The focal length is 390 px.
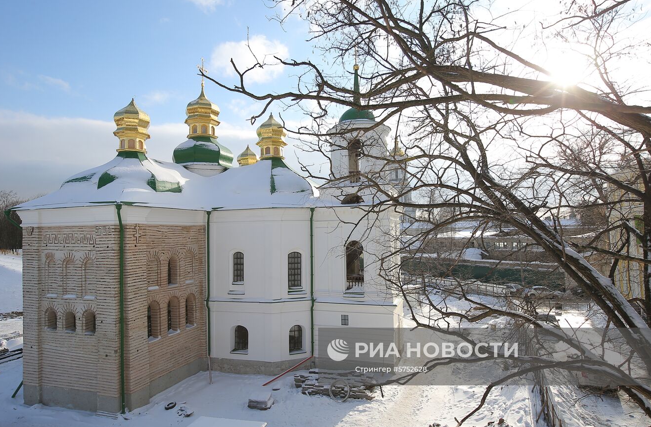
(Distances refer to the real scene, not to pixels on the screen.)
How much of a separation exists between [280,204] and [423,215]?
887cm

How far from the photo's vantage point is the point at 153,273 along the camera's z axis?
41.6 ft

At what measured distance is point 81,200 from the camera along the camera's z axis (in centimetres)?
1186

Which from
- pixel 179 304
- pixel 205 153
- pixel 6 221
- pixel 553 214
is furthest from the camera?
pixel 6 221

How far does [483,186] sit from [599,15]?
1756 mm

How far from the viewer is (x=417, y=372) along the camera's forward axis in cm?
377

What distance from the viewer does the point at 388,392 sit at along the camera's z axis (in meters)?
13.1

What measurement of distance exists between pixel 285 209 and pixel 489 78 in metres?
11.7

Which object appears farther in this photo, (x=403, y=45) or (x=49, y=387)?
(x=49, y=387)

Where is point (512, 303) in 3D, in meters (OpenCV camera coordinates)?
(2.44, 1.18, 5.18)

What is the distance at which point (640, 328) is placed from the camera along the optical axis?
3597mm

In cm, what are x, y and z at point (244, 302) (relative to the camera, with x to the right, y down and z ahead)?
(-297, 327, 1437)

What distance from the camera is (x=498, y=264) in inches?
194

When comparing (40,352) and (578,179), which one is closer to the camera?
(578,179)

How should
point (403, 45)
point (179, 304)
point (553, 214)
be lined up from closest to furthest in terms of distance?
point (403, 45)
point (553, 214)
point (179, 304)

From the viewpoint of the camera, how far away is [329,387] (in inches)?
497

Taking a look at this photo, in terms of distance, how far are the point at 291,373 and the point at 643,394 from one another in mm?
11910

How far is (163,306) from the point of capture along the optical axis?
13.0 metres

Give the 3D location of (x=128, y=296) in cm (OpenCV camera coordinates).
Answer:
(-582, 246, 1151)

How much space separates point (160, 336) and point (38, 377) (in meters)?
3.72

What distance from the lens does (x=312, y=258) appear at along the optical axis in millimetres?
14868

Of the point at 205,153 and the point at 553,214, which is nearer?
the point at 553,214

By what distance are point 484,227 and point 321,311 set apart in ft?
35.3
